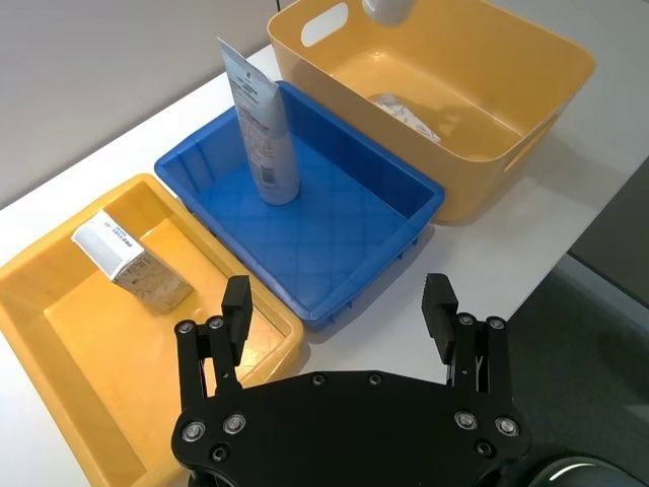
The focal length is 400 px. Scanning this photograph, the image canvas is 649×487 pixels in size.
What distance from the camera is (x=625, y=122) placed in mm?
523

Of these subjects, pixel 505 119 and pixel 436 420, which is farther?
pixel 505 119

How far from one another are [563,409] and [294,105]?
1179 mm

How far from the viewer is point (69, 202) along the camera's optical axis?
1.535 feet

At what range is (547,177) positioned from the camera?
48.0 centimetres

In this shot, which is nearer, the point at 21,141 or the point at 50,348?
the point at 50,348

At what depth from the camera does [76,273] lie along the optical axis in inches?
15.78

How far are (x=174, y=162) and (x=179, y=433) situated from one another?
0.356 m

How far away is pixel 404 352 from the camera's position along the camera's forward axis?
1.217 feet

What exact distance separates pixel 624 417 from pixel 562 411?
0.168m

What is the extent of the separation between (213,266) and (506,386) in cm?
34.4

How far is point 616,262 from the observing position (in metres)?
1.129

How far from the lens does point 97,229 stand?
27.8cm

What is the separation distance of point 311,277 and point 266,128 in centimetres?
15.5

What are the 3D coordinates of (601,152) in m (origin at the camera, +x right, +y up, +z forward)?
(0.352, 0.116, 0.499)

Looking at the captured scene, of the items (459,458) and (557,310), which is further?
(557,310)

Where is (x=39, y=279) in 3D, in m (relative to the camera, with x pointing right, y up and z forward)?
(-0.270, -0.034, 0.374)

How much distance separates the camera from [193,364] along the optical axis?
0.141m

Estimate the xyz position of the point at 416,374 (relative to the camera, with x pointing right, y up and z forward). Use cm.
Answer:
(8.4, -11.9, 36.1)

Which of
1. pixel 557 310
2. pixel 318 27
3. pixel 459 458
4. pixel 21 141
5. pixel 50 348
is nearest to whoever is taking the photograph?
pixel 459 458

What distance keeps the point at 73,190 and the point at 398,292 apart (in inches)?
15.77

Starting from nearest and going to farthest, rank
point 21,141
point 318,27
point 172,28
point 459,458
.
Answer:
1. point 459,458
2. point 21,141
3. point 172,28
4. point 318,27

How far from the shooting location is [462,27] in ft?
1.574
